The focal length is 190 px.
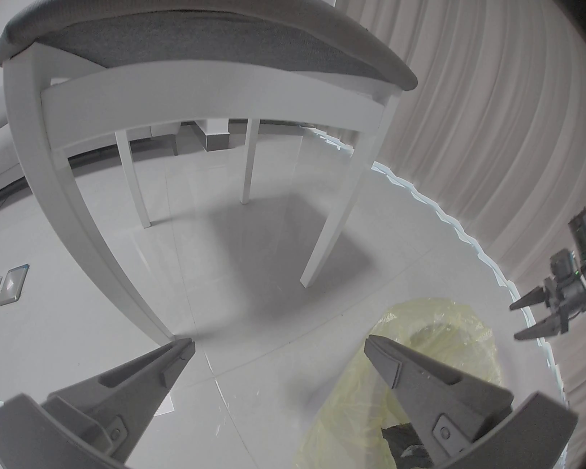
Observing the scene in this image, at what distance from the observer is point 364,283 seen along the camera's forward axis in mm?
503

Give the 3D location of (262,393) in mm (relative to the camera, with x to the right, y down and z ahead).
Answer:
(-48, 277, 257)

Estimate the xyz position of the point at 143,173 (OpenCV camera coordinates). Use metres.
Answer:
(-0.664, -0.292, 0.672)

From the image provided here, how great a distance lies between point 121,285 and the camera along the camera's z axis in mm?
135

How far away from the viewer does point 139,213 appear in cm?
42.1

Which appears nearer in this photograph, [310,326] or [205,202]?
[310,326]

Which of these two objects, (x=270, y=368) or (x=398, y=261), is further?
(x=398, y=261)

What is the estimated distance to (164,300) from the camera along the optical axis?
32.9 centimetres

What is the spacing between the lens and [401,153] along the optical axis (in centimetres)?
126.8

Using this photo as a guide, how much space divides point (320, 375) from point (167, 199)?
0.696 meters

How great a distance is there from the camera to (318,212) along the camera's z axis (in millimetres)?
712

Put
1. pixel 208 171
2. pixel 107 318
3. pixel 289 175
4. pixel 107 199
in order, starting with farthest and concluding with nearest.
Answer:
pixel 289 175 > pixel 208 171 > pixel 107 199 > pixel 107 318

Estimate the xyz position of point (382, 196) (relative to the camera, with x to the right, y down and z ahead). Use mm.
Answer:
(502, -215, 1005)

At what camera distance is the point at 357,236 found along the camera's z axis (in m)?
0.660

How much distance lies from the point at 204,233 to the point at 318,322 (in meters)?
0.384

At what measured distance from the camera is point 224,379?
25.8 cm

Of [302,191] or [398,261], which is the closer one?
[398,261]

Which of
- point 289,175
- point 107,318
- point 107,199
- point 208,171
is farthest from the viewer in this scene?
point 289,175

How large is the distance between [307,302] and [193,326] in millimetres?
256

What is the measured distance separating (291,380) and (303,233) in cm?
41.5

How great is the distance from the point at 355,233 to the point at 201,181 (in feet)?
2.092

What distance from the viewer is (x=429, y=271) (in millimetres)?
622

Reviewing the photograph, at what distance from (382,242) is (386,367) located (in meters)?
0.672
